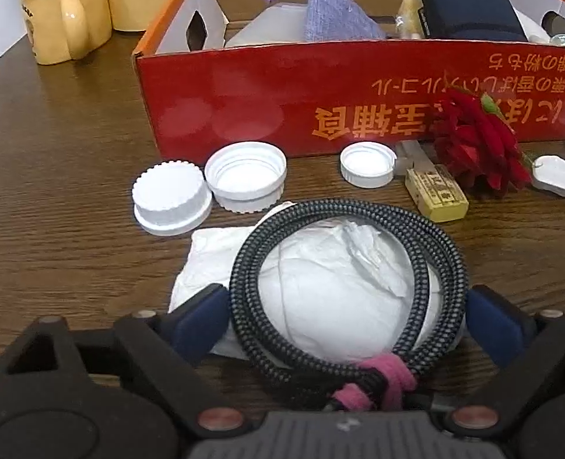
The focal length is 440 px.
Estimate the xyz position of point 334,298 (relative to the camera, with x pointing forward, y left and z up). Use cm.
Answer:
(14.9, -1.7, -2.4)

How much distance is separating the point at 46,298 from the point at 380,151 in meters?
0.19

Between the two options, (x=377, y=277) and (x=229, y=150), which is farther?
(x=229, y=150)

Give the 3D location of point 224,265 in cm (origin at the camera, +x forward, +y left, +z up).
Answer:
(17.1, 2.3, -1.4)

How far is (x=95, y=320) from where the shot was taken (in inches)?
7.04

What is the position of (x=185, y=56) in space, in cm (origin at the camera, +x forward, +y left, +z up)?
(19.2, 4.8, 8.0)

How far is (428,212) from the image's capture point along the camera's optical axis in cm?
19.6

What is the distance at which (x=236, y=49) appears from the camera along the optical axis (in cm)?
19.0

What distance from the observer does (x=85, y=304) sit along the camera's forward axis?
0.605ft

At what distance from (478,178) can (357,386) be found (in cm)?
15.1

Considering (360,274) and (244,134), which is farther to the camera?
(244,134)

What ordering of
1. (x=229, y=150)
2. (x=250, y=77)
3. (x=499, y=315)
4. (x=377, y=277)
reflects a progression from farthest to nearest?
(x=229, y=150)
(x=250, y=77)
(x=377, y=277)
(x=499, y=315)

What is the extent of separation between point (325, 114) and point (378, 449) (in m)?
0.19

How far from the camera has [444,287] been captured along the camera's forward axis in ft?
0.46

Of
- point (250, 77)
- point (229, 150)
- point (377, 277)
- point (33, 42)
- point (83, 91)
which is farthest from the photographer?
point (33, 42)

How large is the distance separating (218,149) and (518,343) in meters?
0.18

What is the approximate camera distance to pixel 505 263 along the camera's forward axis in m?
0.18

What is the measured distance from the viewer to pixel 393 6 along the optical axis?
0.39 metres

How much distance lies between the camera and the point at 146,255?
0.20 meters

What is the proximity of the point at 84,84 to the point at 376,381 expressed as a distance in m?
0.34

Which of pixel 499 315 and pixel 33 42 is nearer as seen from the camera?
pixel 499 315

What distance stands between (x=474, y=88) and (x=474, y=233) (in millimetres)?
81

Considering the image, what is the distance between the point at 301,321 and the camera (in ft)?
0.48
